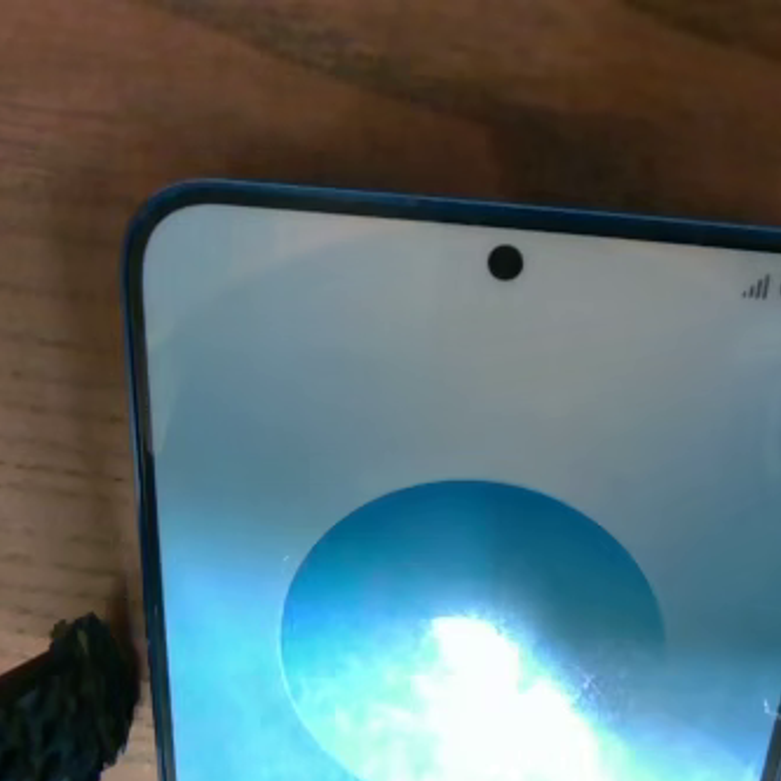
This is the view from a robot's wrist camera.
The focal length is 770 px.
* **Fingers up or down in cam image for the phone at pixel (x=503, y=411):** Up.
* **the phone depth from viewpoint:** 3 inches.
